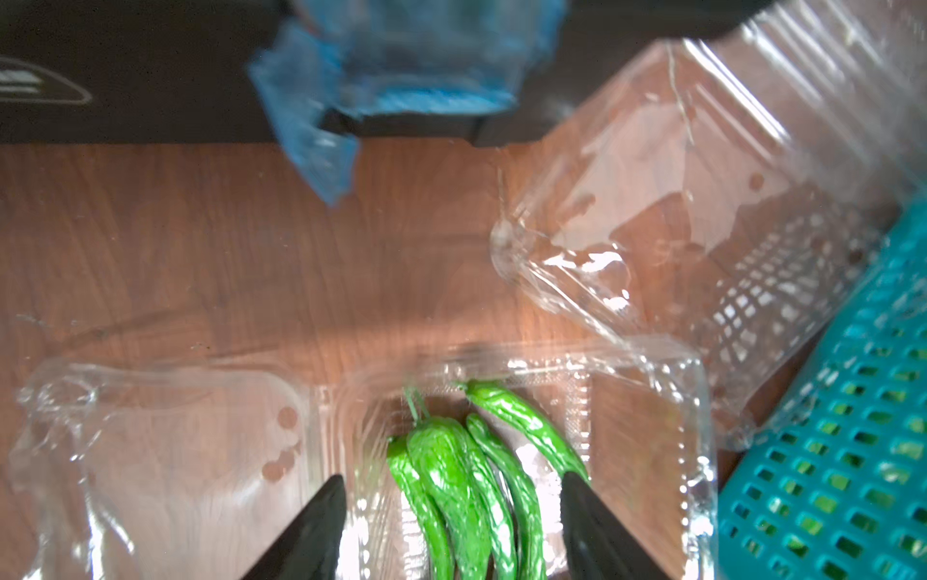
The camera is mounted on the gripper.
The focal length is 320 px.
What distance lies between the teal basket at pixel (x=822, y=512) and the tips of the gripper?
6.6 inches
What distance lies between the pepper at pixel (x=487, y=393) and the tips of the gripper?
2.1 inches
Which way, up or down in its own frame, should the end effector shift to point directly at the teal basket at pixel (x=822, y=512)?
down
